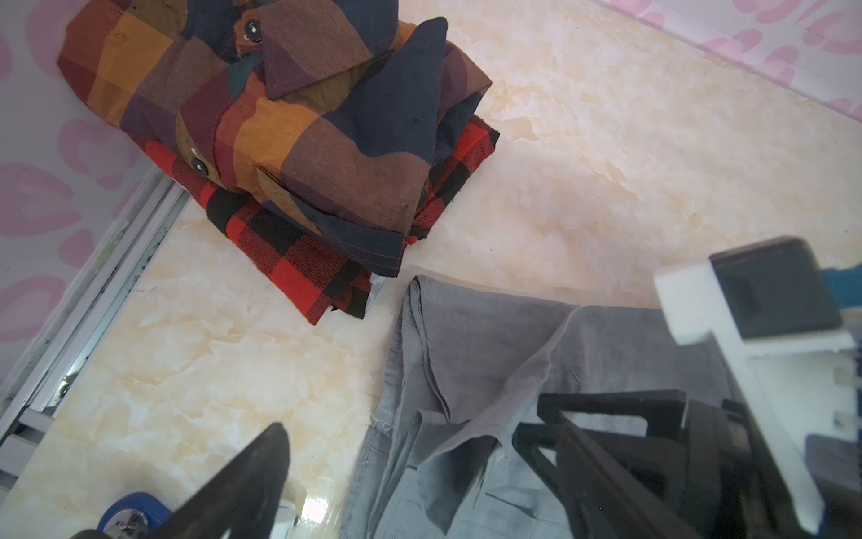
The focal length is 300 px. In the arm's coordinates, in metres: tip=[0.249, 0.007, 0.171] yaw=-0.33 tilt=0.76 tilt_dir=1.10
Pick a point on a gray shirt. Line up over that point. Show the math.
Gray shirt: at (582, 355)
Where the gripper would land: (391, 395)
Gap right in the image ~ 0.162 m
Gap up in the image ~ 0.027 m
Image right, in the arm's axes = (cos(yaw), sin(yaw)) = (cos(-0.33), sin(-0.33)) = (0.946, -0.324)
Image up, in the arm's axes = (-sin(yaw), cos(yaw)) = (0.324, 0.946)
Move = gap right * image right + gap up * image up = 0.162 * (0.946, -0.324) + 0.027 * (0.324, 0.946) = (0.162, -0.027) m
New position = tip + move = (0.249, 0.007) + (0.162, -0.027) = (0.411, -0.020) m
Distance to move = sqrt(0.162**2 + (-0.027)**2) = 0.164 m
Lined up before moving (within 0.02 m)? 0.164 >= 0.02, so no
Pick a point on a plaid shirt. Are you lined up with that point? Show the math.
Plaid shirt: at (304, 140)
Where the gripper would land: (391, 395)
Gap right in the image ~ -0.061 m
Gap up in the image ~ 0.147 m
Image right, in the arm's axes = (cos(yaw), sin(yaw)) = (cos(-0.33), sin(-0.33)) = (0.946, -0.324)
Image up, in the arm's axes = (-sin(yaw), cos(yaw)) = (0.324, 0.946)
Move = gap right * image right + gap up * image up = -0.061 * (0.946, -0.324) + 0.147 * (0.324, 0.946) = (-0.010, 0.159) m
New position = tip + move = (0.249, 0.007) + (-0.010, 0.159) = (0.239, 0.166) m
Distance to move = sqrt((-0.010)**2 + 0.159**2) = 0.159 m
Lined up (within 0.02 m)? 0.159 >= 0.02, so no
